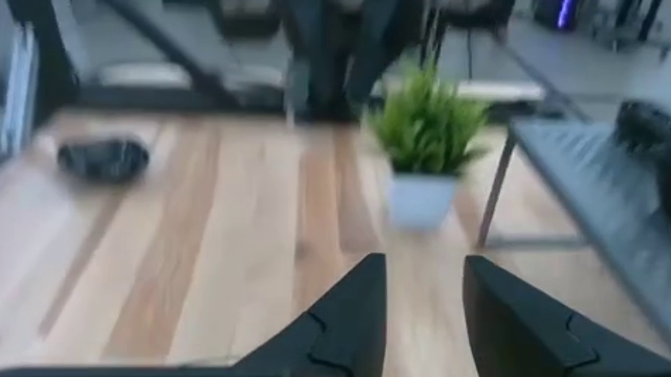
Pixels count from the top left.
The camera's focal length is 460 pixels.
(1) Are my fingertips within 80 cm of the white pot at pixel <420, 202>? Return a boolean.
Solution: True
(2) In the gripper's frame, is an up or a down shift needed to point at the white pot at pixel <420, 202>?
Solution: Down
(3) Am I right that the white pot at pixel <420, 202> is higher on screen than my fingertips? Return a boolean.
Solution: True
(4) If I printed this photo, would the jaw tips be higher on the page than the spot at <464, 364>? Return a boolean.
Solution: True
